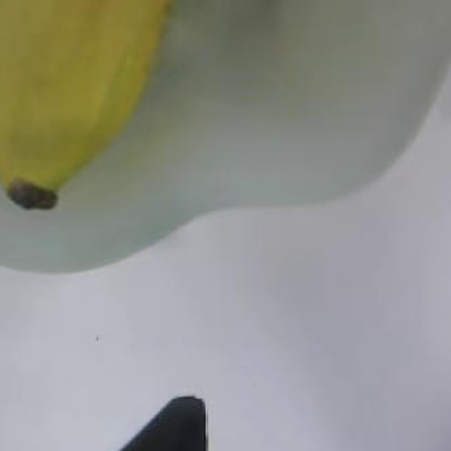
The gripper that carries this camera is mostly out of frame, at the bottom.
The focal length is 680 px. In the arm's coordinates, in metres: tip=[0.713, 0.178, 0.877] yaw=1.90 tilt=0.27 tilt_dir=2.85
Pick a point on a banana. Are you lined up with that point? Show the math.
Banana: at (72, 59)
Going straight down, the gripper lands at: (286, 318)
Gap right in the picture ≈ -0.050 m
Gap up in the picture ≈ 0.070 m
Picture right, in the arm's axes = (cos(yaw), sin(yaw)) = (cos(1.90), sin(1.90)) = (-0.323, 0.946)
Picture up, in the arm's axes = (-sin(yaw), cos(yaw)) = (-0.946, -0.323)
Move = gap right · picture right + gap up · picture up = -0.050 · (-0.323, 0.946) + 0.070 · (-0.946, -0.323) = (-0.050, -0.070) m
Target = tip + move = (0.713, 0.178) + (-0.050, -0.070) = (0.663, 0.108) m
Length of the move = √((-0.050)² + (-0.070)²) = 0.086 m
Lined up (within 0.02 m)? 0.086 ≥ 0.02, so no
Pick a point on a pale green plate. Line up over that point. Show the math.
Pale green plate: at (298, 83)
Going straight down, the gripper lands at: (286, 318)
Gap right in the picture ≈ 0.004 m
Gap up in the picture ≈ 0.073 m
Picture right, in the arm's axes = (cos(yaw), sin(yaw)) = (cos(1.90), sin(1.90)) = (-0.323, 0.946)
Picture up, in the arm's axes = (-sin(yaw), cos(yaw)) = (-0.946, -0.323)
Move = gap right · picture right + gap up · picture up = 0.004 · (-0.323, 0.946) + 0.073 · (-0.946, -0.323) = (-0.070, -0.020) m
Target = tip + move = (0.713, 0.178) + (-0.070, -0.020) = (0.643, 0.158) m
Length of the move = √((-0.070)² + (-0.020)²) = 0.073 m
Lined up before the move (within 0.02 m)? 0.073 ≥ 0.02, so no
